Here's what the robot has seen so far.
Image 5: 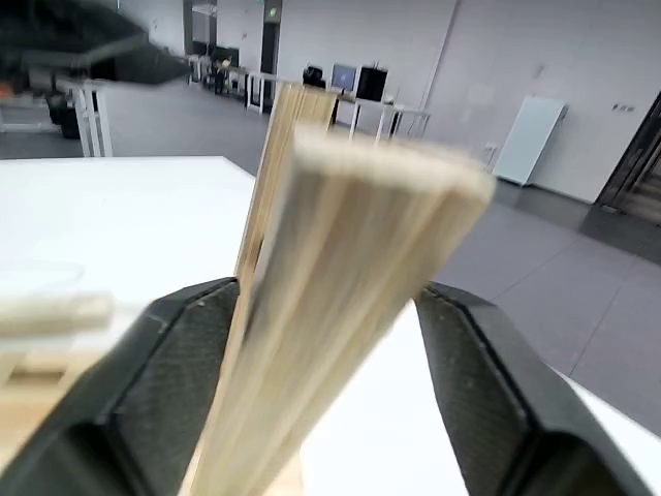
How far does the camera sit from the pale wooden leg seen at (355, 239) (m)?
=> 0.071
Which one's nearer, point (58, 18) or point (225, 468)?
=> point (225, 468)
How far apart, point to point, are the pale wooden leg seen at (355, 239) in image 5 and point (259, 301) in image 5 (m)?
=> 0.034
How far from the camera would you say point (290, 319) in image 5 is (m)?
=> 0.086
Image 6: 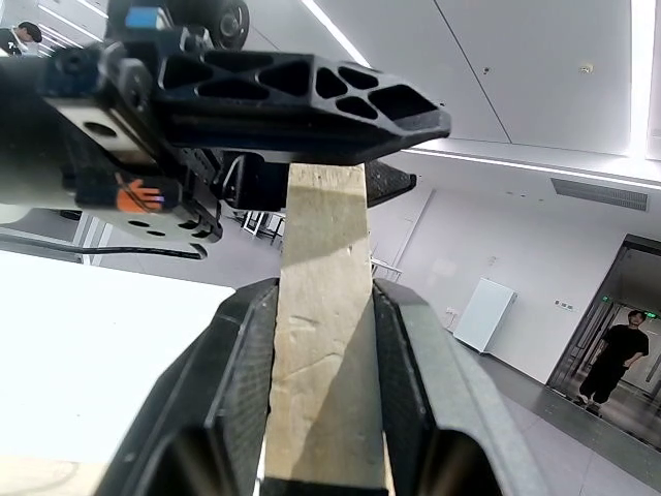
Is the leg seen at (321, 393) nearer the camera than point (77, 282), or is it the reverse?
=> leg seen at (321, 393)
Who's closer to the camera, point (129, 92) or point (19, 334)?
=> point (129, 92)
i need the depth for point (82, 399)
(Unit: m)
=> 0.329
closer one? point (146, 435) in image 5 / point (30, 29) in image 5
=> point (146, 435) in image 5
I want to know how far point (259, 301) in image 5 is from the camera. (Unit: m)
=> 0.087
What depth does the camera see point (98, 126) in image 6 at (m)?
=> 0.078
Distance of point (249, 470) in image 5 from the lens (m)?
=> 0.132
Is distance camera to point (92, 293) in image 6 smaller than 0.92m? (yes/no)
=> Yes.
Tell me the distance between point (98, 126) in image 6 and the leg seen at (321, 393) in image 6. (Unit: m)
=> 0.087
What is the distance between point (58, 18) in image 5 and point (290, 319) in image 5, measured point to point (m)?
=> 0.201
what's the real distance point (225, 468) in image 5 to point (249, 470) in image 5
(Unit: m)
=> 0.010
